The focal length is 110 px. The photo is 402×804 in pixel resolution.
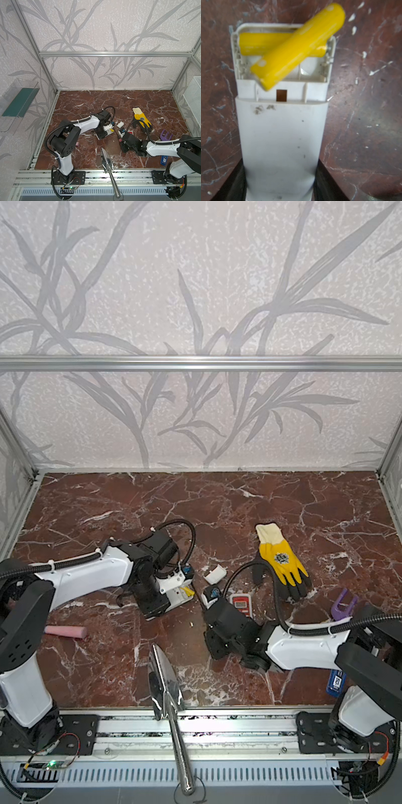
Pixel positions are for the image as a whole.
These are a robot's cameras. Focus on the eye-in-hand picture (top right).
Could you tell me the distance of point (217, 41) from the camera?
0.196 feet

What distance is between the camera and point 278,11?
0.06 metres

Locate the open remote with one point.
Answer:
(281, 135)

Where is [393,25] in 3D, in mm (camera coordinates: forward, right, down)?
(71, 48, -38)

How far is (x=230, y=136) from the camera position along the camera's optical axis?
0.272 feet

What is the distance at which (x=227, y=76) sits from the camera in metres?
0.07

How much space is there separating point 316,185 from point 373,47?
0.09 m

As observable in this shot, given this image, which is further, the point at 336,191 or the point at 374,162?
the point at 374,162

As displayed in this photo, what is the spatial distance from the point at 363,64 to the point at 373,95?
0.071ft

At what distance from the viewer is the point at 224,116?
76 mm

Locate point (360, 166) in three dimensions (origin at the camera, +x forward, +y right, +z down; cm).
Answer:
(10.7, 4.8, 5.3)

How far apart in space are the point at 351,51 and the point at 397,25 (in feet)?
0.08

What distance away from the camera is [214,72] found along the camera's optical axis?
6.5 centimetres

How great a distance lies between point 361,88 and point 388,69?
17mm

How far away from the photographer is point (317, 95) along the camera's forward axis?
64mm

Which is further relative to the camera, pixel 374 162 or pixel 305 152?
pixel 374 162

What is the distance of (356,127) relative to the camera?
92 mm
